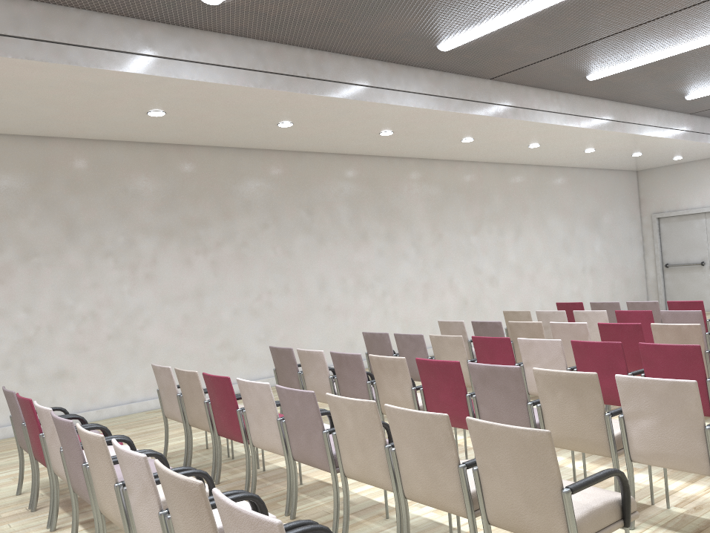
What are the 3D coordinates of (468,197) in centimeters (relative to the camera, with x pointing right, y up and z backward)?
(215, 132, -1251)

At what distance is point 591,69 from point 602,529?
7.29 meters

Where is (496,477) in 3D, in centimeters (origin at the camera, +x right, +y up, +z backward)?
(62, -92, -289)

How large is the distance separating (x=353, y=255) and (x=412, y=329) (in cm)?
178

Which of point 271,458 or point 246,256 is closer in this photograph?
point 271,458

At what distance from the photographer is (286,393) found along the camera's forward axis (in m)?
4.13

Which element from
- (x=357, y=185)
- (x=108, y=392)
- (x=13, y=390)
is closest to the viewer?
(x=13, y=390)

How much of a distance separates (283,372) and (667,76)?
275 inches

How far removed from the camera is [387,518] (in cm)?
418

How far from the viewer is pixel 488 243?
12780 mm

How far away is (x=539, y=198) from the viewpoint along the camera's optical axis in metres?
13.8

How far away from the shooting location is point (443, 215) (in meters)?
12.1

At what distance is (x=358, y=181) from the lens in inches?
429

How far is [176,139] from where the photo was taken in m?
8.62

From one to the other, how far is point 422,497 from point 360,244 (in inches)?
303

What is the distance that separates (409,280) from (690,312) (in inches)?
204

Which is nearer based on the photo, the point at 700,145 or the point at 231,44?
the point at 231,44

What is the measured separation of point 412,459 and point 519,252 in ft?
34.7

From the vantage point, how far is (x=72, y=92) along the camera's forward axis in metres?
6.26

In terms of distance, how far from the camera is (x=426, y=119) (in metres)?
8.68

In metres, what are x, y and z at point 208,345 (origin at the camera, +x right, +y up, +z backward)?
(-2.03, -1.09, -9.09)

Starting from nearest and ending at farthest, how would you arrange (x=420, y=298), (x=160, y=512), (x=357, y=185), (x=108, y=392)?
(x=160, y=512)
(x=108, y=392)
(x=357, y=185)
(x=420, y=298)

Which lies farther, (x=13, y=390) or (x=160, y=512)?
(x=13, y=390)
